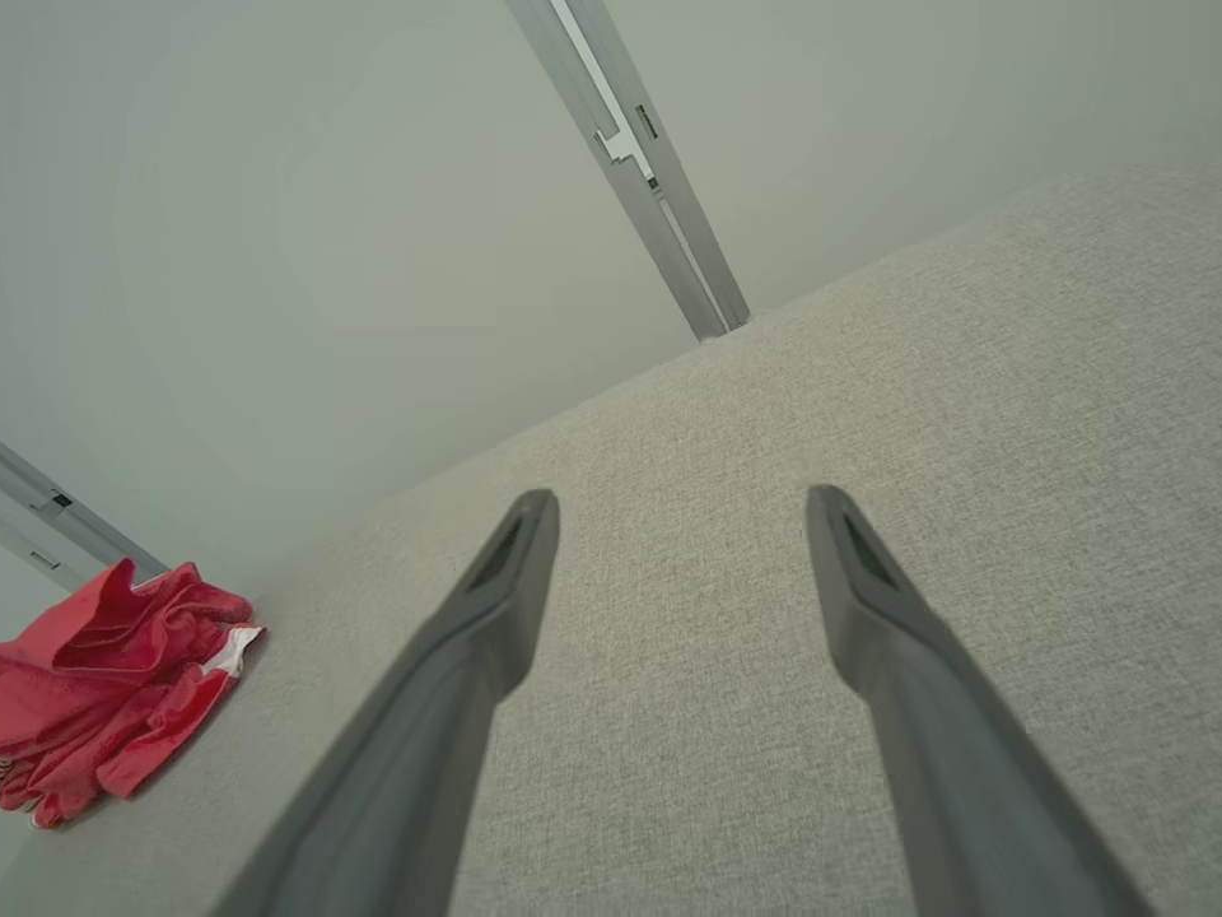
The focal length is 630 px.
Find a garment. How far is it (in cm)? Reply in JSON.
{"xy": [92, 689], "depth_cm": 39.6}
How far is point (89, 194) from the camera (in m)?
0.687
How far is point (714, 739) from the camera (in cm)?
22.4
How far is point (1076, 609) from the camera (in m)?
0.196
